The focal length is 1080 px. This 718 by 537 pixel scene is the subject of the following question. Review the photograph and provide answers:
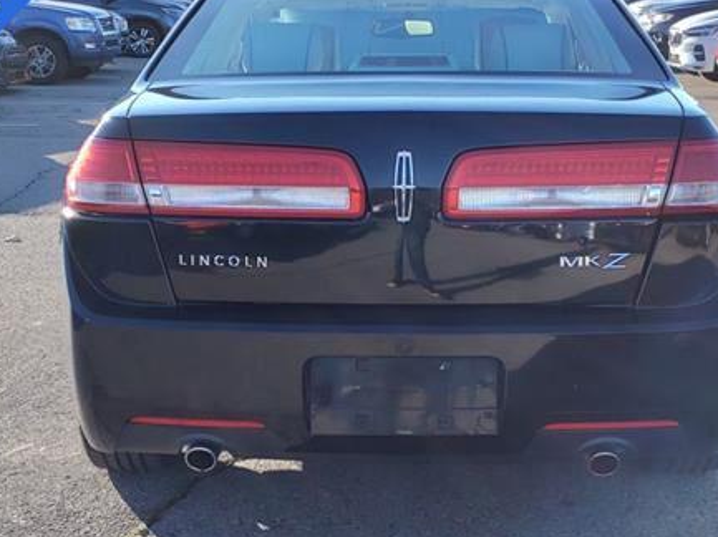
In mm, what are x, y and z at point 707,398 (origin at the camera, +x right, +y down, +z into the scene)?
(903, 338, 2774)

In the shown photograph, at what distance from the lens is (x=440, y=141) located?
2.67m

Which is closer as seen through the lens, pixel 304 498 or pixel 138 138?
pixel 138 138

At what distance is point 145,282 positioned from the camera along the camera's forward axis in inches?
110

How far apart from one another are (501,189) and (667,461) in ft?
2.88

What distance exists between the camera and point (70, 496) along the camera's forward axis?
11.6ft

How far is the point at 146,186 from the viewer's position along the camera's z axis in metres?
2.76

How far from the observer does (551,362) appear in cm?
269

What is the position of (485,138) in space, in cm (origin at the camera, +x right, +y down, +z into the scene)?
(31, -32, 267)

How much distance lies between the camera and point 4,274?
20.4 ft

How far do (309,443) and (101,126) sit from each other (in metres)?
1.00

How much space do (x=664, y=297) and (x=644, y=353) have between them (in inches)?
6.2

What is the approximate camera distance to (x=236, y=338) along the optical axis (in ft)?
8.88

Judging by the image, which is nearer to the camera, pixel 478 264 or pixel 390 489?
pixel 478 264

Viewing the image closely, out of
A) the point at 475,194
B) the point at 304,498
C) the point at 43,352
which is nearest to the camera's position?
the point at 475,194

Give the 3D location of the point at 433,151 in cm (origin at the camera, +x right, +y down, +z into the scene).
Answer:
(19, -29, 266)

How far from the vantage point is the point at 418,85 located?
3.04 metres

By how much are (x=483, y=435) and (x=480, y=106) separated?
2.77 ft

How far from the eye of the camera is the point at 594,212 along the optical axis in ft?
8.77

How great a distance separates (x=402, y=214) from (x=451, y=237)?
0.14 metres

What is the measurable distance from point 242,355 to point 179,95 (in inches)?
31.9

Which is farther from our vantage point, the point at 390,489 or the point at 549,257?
the point at 390,489

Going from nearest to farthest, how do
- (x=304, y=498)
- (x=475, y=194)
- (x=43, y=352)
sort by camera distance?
(x=475, y=194), (x=304, y=498), (x=43, y=352)
